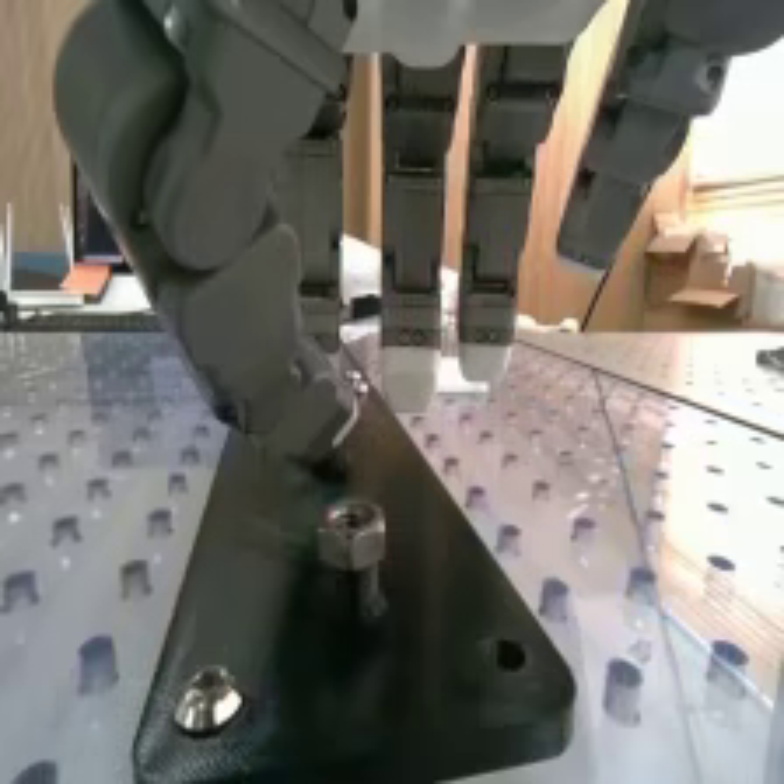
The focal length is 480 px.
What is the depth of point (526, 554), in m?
0.129
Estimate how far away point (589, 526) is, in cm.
14.3
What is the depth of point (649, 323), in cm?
319.8
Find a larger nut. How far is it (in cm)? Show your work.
Position in the image: (351, 533)
Edges: (351, 502), (351, 568)
Apparent size = 568 - 502 = 66 px
Actual size ≈ 1.3 cm
Depth = focal length × actual size / apparent size = 480 × 1.3 / 66 = 9.5 cm
